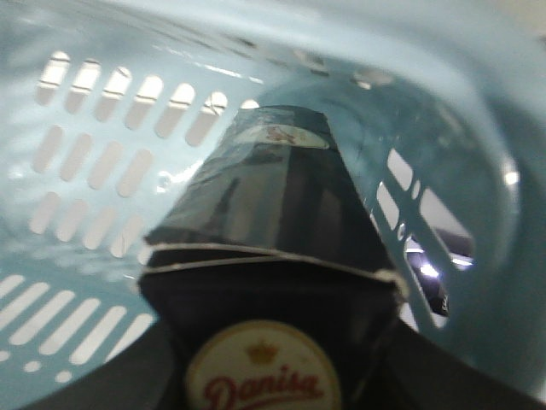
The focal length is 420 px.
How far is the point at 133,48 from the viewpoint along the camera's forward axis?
22.2 centimetres

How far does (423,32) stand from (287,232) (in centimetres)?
4.0

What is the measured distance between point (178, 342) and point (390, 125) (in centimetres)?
17.0

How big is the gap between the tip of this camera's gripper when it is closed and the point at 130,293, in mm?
173

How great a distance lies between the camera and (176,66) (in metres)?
0.22

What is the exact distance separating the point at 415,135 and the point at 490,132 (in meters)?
0.09

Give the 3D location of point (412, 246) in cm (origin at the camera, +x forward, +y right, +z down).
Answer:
(17.0, 5.7, 2.2)

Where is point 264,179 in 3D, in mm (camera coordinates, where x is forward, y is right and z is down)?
(97, -2, -2)

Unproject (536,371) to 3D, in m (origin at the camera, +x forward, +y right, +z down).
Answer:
(0.083, 0.052, 0.036)

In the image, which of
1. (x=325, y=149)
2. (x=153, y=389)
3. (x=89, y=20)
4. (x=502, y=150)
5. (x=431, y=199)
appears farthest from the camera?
(x=89, y=20)

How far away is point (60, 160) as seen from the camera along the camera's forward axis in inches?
10.00

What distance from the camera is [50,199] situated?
0.865 ft

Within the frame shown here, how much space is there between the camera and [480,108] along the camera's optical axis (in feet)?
0.25

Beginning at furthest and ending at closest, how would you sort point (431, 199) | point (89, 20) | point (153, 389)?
point (89, 20), point (431, 199), point (153, 389)

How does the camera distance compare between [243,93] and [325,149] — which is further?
[243,93]

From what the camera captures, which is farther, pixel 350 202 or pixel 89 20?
pixel 89 20

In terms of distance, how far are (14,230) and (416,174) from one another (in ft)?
0.81

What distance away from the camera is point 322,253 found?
0.07 metres

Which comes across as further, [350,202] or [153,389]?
[350,202]

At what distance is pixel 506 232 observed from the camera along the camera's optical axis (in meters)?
0.09

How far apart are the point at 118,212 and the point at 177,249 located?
202 mm

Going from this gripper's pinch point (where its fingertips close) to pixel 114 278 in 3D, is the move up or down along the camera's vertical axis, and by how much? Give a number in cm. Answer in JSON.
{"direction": "down", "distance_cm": 2.6}

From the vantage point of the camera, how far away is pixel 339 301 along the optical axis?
6.7cm

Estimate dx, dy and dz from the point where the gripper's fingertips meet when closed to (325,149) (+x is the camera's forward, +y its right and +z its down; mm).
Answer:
(1, 16, -42)

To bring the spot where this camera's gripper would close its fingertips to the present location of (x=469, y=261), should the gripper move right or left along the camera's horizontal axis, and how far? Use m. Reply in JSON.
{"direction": "right", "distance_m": 0.050}

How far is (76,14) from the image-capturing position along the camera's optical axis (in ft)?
0.71
